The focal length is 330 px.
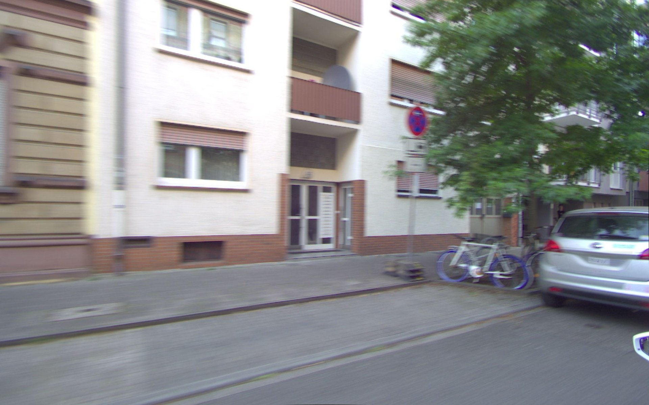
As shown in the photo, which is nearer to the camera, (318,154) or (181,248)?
(181,248)

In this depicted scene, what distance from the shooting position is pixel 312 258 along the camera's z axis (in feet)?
28.6

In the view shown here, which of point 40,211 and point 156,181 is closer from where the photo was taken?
point 40,211

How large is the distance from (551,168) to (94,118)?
443 inches

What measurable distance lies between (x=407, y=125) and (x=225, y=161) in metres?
4.42

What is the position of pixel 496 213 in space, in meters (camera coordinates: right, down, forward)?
(6.90, 0.34, 13.59)

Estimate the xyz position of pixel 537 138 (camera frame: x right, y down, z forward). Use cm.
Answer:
(358, -108, 566)

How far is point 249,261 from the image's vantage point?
805 centimetres

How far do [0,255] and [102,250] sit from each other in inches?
57.4

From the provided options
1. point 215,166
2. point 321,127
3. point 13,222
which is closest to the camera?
point 13,222

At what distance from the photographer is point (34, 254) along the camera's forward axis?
5969 mm

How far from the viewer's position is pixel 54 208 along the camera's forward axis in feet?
20.1

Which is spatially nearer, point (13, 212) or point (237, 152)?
point (13, 212)

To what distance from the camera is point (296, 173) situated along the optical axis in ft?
32.6

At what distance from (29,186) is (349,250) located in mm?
7330

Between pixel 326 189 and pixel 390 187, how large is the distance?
221cm

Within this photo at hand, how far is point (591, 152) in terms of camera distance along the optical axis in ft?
26.3

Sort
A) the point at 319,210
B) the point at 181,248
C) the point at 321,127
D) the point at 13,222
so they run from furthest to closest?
the point at 319,210
the point at 321,127
the point at 181,248
the point at 13,222

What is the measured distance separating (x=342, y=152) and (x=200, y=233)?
4895mm

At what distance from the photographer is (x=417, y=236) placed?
1088cm

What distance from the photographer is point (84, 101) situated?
6.35 meters

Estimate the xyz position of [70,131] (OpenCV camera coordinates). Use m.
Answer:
(-4.77, -1.32, 6.20)

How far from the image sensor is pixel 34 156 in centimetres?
596
